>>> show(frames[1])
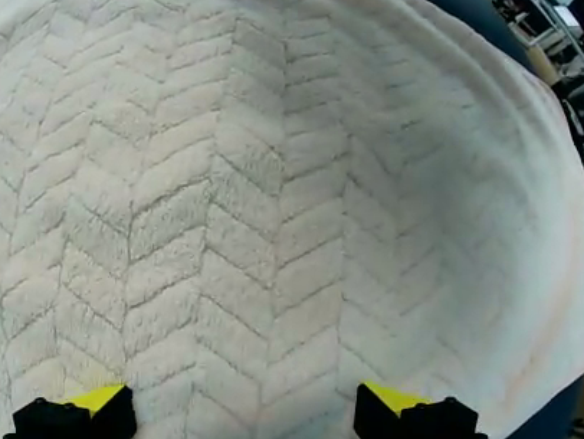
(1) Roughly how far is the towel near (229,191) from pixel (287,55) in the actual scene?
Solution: Somewhere around 7.3 cm.
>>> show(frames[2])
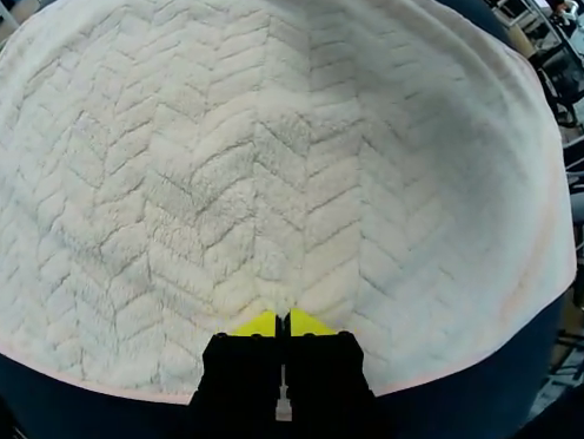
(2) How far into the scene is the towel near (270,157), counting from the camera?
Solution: It's about 10.4 cm away.
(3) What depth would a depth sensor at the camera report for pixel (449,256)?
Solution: Depth: 11.8 cm.
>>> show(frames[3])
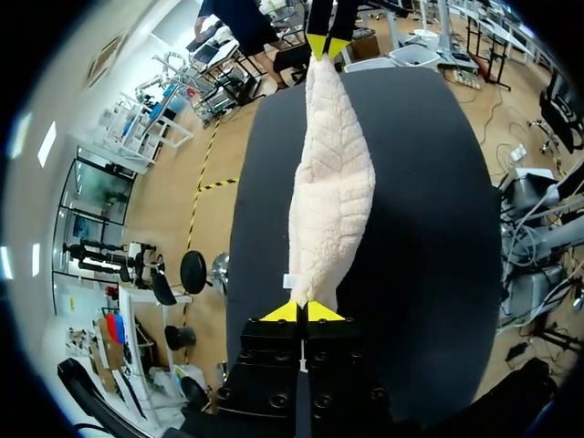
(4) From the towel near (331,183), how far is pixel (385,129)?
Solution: roughly 37.9 cm
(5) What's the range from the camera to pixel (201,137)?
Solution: Around 211.1 cm.
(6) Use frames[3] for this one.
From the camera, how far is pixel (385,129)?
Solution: Around 39.7 cm.
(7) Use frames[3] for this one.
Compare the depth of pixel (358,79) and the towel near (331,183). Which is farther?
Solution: Looks like pixel (358,79).
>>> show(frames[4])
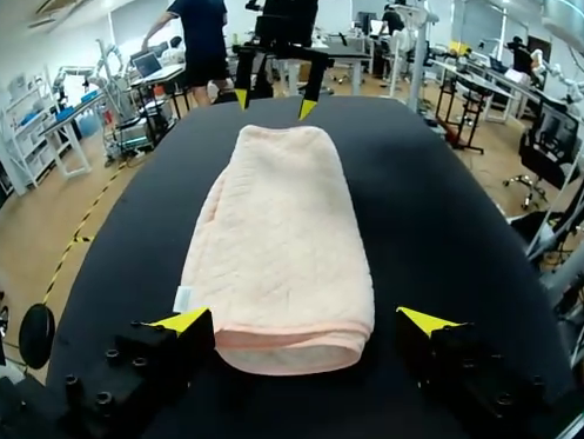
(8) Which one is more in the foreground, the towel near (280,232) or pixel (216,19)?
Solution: It looks like the towel near (280,232) is nearer.
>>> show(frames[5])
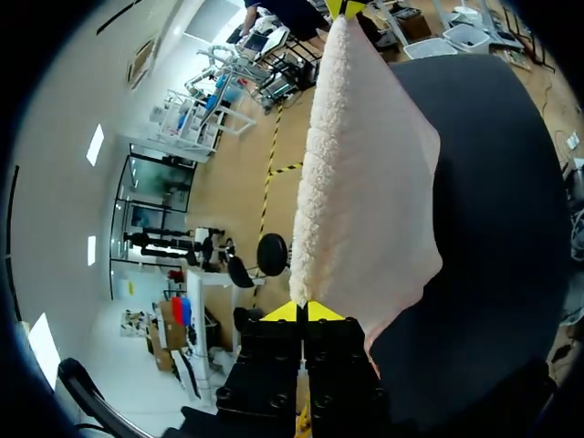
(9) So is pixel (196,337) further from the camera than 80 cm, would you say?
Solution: Yes
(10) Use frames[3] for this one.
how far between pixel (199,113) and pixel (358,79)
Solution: About 257.5 cm.
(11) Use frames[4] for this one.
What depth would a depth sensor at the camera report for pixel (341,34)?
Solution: 281.9 cm or so.
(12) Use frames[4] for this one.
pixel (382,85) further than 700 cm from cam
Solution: No
